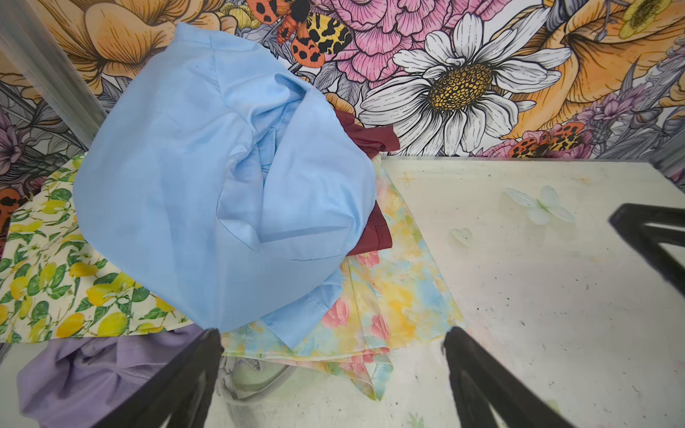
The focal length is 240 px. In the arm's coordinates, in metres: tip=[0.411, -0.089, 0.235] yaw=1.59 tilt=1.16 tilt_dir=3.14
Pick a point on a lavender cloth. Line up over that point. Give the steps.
Lavender cloth: pixel (84, 375)
Spot straight below the gripper: (319, 392)
Offset right in the image ≈ -0.223 m
Offset up in the image ≈ 0.010 m
Image right, in the arm's axes = (cos(yaw), sin(yaw)) = (cos(1.59), sin(1.59)) = (-0.019, 1.000)
Image up, in the arm's axes = (-sin(yaw), cos(yaw)) = (-1.000, -0.019)
Move = offset right · image right + offset up · image up = -0.223 · (-0.019, 1.000) + 0.010 · (-1.000, -0.019) = (-0.006, -0.223) m
Goal = tip + move = (0.411, -0.089) + (-0.006, -0.223) = (0.405, -0.312) m
Length of the move = √((-0.006)² + (-0.223)²) = 0.223 m
Lined up to begin with (within 0.02 m)? 0.223 ≥ 0.02, so no
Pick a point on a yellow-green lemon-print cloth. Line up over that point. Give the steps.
Yellow-green lemon-print cloth: pixel (67, 295)
Spot straight below the gripper: (319, 392)
Offset right in the image ≈ -0.250 m
Offset up in the image ≈ 0.068 m
Image right, in the arm's axes = (cos(yaw), sin(yaw)) = (cos(1.59), sin(1.59)) = (-0.019, 1.000)
Image up, in the arm's axes = (-sin(yaw), cos(yaw)) = (-1.000, -0.019)
Move = offset right · image right + offset up · image up = -0.250 · (-0.019, 1.000) + 0.068 · (-1.000, -0.019) = (-0.063, -0.251) m
Goal = tip + move = (0.411, -0.089) + (-0.063, -0.251) = (0.348, -0.340) m
Length of the move = √((-0.063)² + (-0.251)²) = 0.259 m
Lined up to begin with (within 0.02 m)? 0.259 ≥ 0.02, so no
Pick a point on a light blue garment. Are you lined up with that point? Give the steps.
Light blue garment: pixel (224, 186)
Spot straight below the gripper: (319, 392)
Offset right in the image ≈ -0.093 m
Offset up in the image ≈ 0.133 m
Image right, in the arm's axes = (cos(yaw), sin(yaw)) = (cos(1.59), sin(1.59)) = (-0.019, 1.000)
Image up, in the arm's axes = (-sin(yaw), cos(yaw)) = (-1.000, -0.019)
Move = offset right · image right + offset up · image up = -0.093 · (-0.019, 1.000) + 0.133 · (-1.000, -0.019) = (-0.131, -0.096) m
Goal = tip + move = (0.411, -0.089) + (-0.131, -0.096) = (0.280, -0.185) m
Length of the move = √((-0.131)² + (-0.096)²) = 0.162 m
Lined up (within 0.02 m)? 0.162 ≥ 0.02, so no
